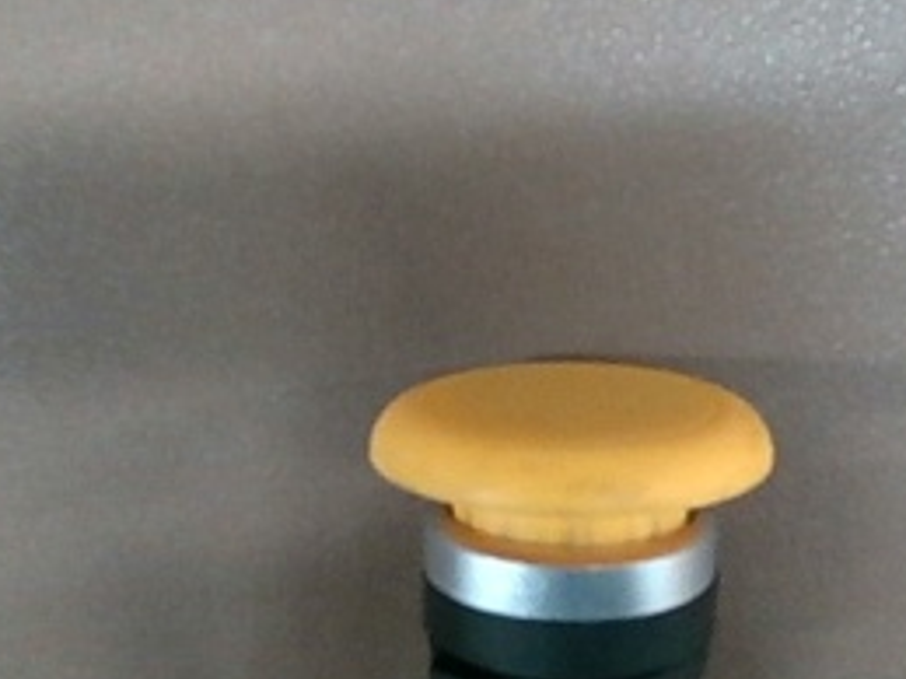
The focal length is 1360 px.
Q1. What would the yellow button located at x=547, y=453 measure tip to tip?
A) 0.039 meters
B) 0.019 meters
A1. A)

